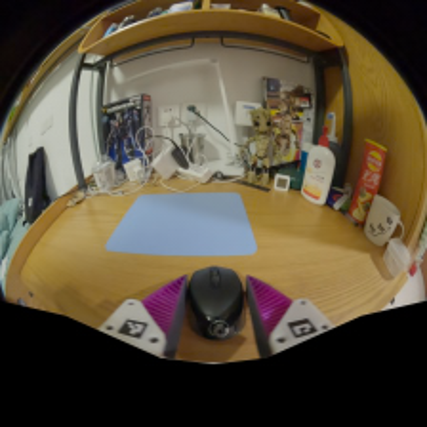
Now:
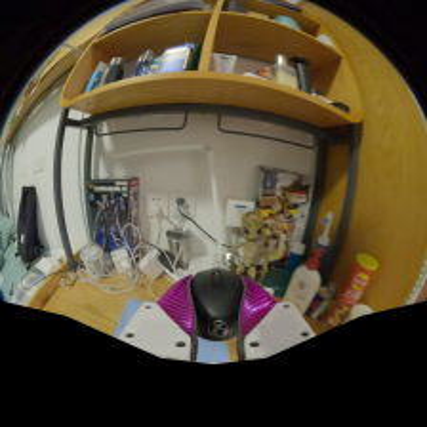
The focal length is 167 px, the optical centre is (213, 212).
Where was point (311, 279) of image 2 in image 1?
[326, 156]
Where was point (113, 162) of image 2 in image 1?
[125, 89]
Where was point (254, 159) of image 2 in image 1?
[257, 72]
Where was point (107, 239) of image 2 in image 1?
[119, 156]
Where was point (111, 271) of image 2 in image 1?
[122, 181]
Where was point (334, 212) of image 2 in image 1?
[338, 118]
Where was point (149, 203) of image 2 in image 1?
[161, 115]
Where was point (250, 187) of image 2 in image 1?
[256, 94]
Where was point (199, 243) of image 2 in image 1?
[211, 148]
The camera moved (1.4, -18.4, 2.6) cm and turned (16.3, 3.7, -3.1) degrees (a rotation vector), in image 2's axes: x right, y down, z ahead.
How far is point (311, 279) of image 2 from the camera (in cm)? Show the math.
In image 1: (326, 156)
Lens distortion: too large to triangulate
Estimated depth ≈ 32.3 cm
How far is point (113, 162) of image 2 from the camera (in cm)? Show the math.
In image 1: (125, 89)
Lens distortion: too large to triangulate
Estimated depth ≈ 53.1 cm
